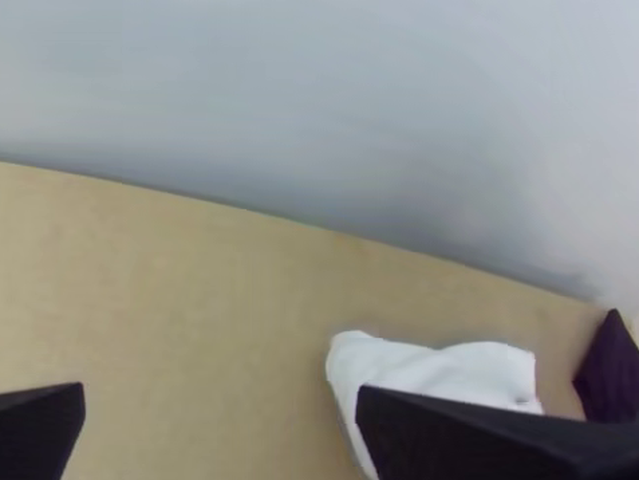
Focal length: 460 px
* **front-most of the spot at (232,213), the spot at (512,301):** The spot at (232,213)
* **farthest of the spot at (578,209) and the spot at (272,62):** The spot at (578,209)
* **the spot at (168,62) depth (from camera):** 33.1 centimetres
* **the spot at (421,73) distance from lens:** 36.3 centimetres
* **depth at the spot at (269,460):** 35.2 centimetres
